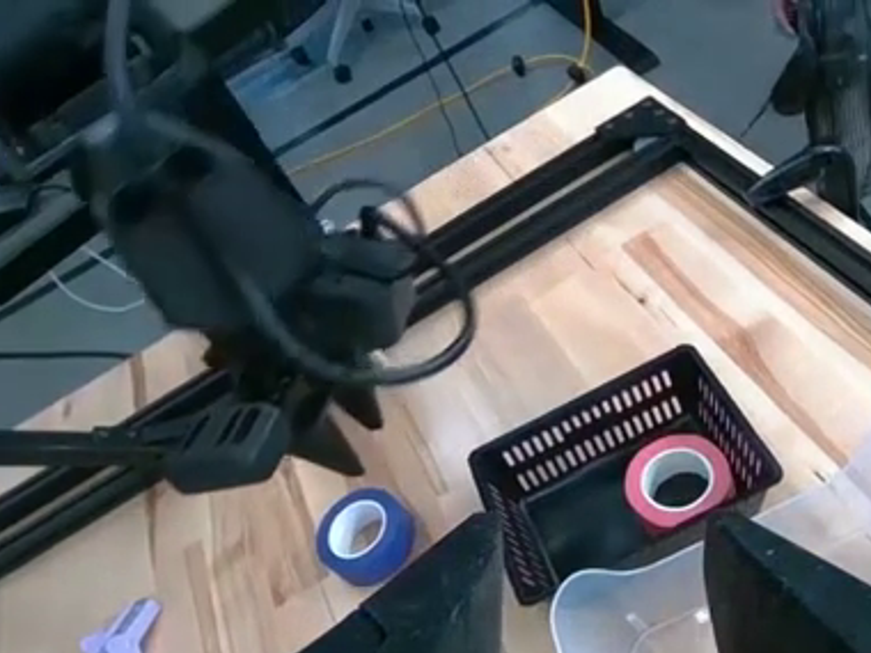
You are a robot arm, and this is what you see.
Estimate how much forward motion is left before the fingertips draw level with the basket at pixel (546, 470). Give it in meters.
0.338 meters.
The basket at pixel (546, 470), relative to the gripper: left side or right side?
Left.
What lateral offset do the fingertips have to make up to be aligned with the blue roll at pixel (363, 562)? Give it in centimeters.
Left by 12.9 centimeters.
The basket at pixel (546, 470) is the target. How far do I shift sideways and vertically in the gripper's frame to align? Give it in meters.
Left by 0.011 meters, then down by 0.148 meters.
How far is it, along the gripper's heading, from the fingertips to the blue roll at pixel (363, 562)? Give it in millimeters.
320 millimeters.
